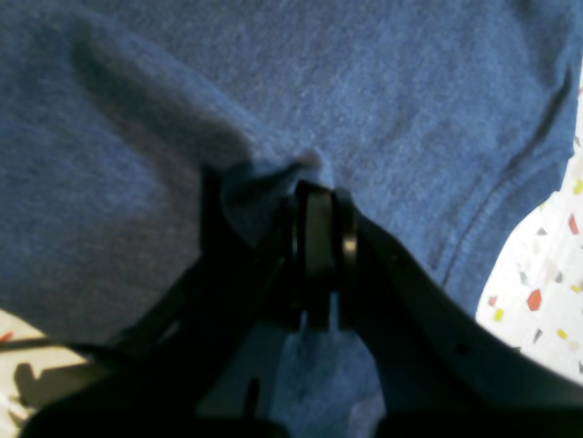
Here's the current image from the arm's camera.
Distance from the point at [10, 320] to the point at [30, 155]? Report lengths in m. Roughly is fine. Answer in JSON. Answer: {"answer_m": 0.05}
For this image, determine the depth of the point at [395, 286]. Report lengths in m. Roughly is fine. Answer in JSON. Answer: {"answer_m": 0.07}
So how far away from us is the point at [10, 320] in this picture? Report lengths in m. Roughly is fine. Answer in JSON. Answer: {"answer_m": 0.11}
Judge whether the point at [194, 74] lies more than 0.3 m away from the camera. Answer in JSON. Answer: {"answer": false}
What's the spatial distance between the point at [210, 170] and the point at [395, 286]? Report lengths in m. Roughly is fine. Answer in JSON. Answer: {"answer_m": 0.08}
